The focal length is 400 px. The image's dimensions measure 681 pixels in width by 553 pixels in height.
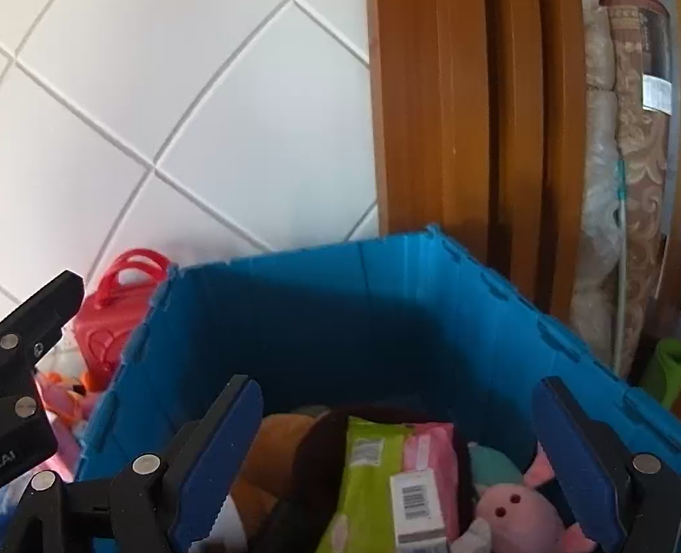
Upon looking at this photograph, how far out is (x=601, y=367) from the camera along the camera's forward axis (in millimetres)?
246

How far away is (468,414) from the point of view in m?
0.468

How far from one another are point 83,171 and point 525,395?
0.805 m

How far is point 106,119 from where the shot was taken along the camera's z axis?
63.0 cm

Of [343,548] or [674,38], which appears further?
[674,38]

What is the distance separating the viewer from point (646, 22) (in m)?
0.644

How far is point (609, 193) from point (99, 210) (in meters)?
1.132

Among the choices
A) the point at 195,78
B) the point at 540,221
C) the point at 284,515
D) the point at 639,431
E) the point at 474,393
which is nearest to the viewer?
the point at 639,431

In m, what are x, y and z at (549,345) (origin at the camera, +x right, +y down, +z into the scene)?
(0.173, 0.059, 0.304)

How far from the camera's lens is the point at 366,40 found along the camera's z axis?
707mm

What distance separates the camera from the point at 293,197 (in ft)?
2.590

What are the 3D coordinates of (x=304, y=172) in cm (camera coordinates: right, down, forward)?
(-7.3, -20.3, 77.7)

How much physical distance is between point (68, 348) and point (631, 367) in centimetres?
153.4

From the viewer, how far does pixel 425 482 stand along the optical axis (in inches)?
9.36

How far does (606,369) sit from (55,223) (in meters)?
0.898

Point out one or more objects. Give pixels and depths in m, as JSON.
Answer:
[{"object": "barcode", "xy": [418, 510], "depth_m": 0.218}, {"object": "soft pink plush rabbit", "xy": [522, 530], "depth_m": 0.210}, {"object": "green plastic packet", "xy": [359, 502], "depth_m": 0.254}, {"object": "ribbed blue plastic crate", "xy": [353, 321], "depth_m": 0.622}]

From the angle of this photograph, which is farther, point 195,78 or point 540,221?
point 540,221

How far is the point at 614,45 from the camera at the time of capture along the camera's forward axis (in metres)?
0.716
